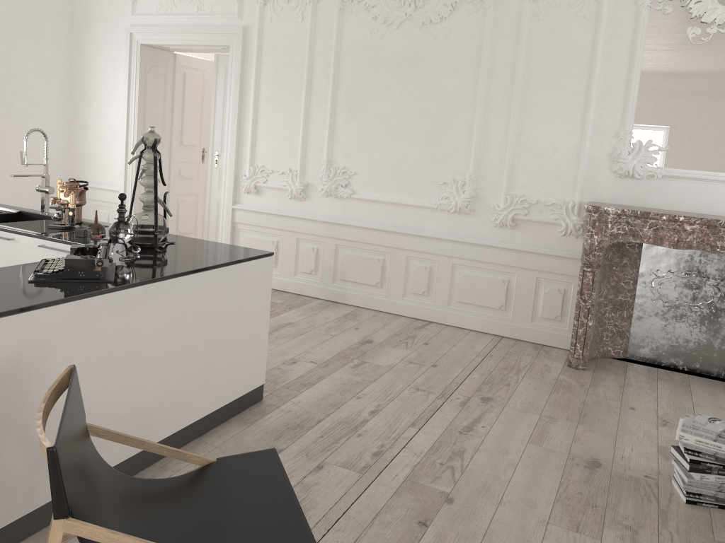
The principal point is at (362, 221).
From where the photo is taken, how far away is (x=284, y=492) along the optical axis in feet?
6.65

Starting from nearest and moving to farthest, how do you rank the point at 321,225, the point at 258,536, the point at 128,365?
the point at 258,536
the point at 128,365
the point at 321,225

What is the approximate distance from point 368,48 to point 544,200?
210 centimetres

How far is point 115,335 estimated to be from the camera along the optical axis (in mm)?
2559

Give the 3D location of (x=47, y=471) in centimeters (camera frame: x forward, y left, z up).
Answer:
(234, 118, -94)

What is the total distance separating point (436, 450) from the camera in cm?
325

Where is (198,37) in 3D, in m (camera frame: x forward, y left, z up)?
(6.49, 1.70, 1.91)

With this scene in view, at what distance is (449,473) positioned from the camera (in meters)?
3.03

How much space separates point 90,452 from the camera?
6.41ft

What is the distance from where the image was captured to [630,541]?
8.56 feet

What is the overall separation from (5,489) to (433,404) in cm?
236

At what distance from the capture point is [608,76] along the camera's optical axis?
16.0 ft

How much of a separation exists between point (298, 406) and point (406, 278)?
7.55ft

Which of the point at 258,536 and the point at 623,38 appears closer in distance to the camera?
the point at 258,536

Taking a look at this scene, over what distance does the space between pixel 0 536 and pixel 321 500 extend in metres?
1.21

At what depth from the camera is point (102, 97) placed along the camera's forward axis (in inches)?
281

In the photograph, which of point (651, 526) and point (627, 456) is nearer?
point (651, 526)

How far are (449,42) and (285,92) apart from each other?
170 cm

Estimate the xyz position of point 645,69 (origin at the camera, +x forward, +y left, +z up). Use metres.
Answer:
(4.77, -2.16, 1.16)

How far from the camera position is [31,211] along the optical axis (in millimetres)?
4327

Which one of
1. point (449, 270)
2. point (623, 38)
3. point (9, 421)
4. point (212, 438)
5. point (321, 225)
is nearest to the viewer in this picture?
point (9, 421)

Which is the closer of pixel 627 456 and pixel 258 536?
pixel 258 536

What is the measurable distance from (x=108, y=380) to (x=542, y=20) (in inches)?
165
